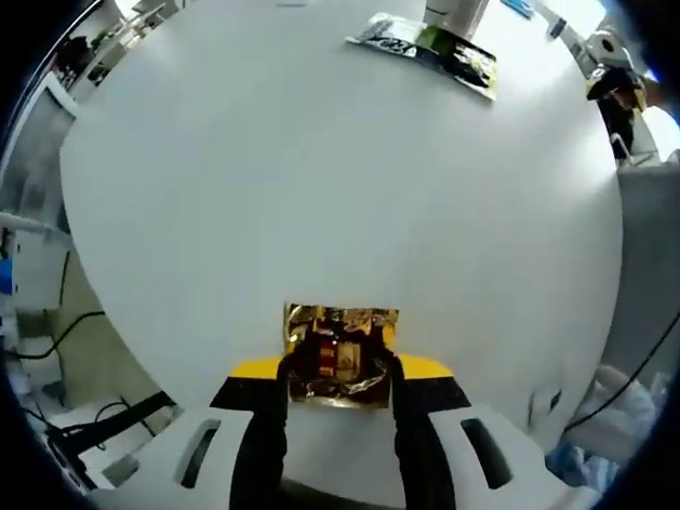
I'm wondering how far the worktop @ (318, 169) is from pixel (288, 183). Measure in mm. 21 mm
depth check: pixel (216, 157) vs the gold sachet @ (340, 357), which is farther Pixel (216, 157)
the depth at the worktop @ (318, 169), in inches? 5.4 in
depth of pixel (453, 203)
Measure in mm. 134 mm
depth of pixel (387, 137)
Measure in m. 0.140 m
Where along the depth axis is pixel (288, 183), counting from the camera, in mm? 137 mm
